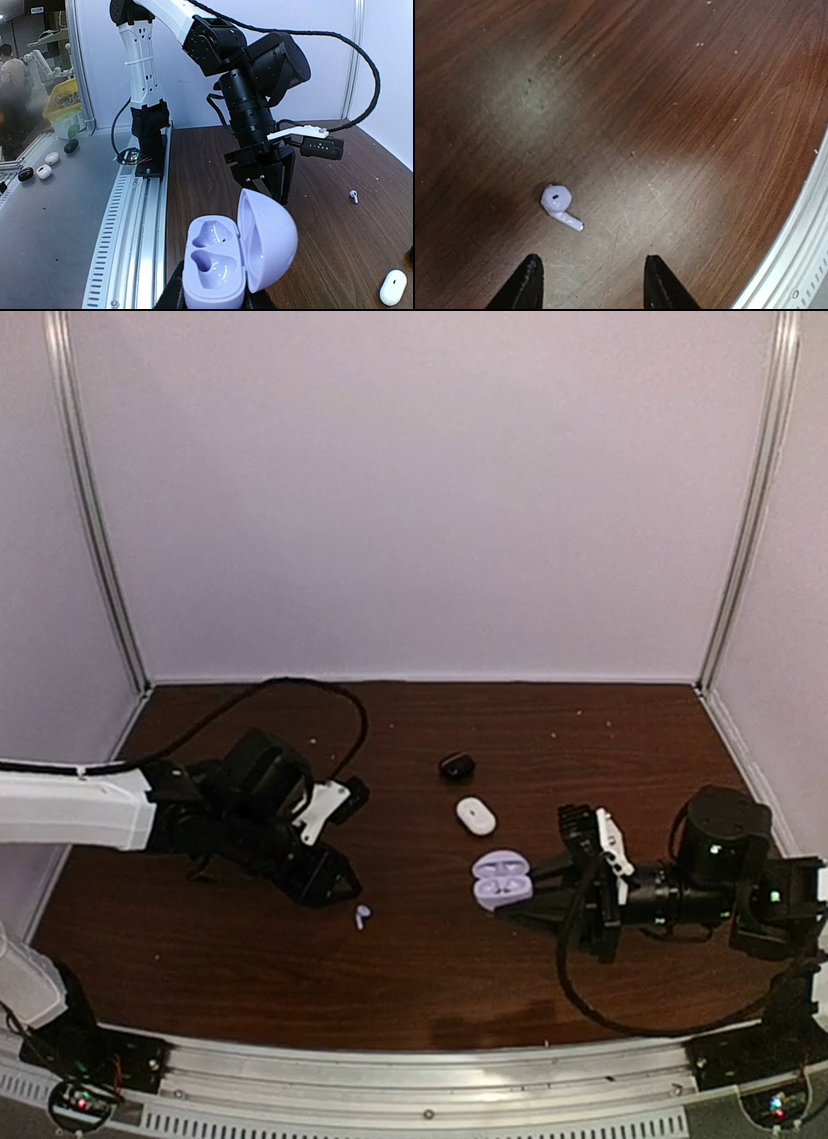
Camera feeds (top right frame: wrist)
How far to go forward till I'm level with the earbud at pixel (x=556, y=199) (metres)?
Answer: 0.063 m
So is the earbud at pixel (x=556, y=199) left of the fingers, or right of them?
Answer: left
